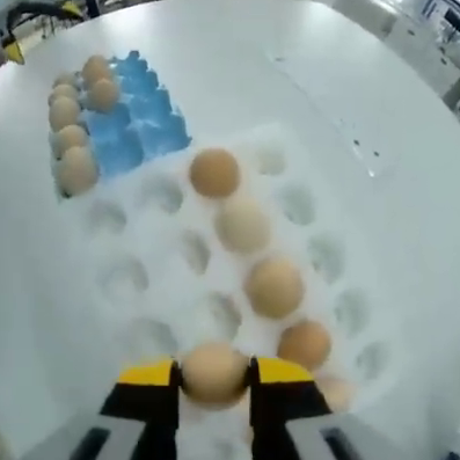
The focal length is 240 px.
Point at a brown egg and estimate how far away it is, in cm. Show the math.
Location: (213, 170)
Edges: (189, 173), (239, 173)
Apparent size = 239 − 189 = 50 px
Real size ≈ 4.1 cm
Depth = focal length × real size ÷ apparent size = 240 × 4.1 ÷ 50 = 19.7 cm
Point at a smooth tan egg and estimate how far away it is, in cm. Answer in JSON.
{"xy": [213, 370], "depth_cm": 9.4}
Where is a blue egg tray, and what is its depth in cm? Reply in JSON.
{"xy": [144, 128], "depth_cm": 21.1}
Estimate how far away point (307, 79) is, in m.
0.301
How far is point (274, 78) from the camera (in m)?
0.293
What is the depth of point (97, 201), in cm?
18.8
